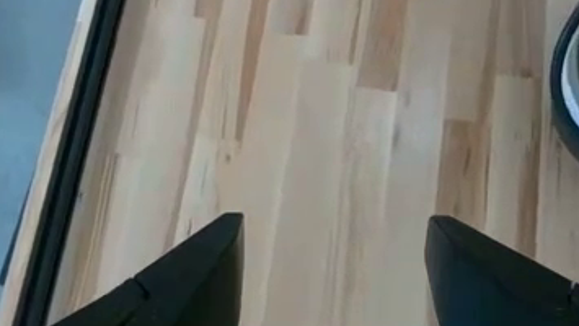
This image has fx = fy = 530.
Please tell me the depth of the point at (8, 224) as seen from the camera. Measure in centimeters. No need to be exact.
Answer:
The camera is 138 cm from the point at (8, 224).
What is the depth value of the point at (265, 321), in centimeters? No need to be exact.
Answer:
The camera is 45 cm from the point at (265, 321).
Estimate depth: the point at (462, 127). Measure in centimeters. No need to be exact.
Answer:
Roughly 48 cm.
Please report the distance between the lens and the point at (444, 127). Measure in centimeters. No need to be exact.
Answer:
Depth: 48 cm.
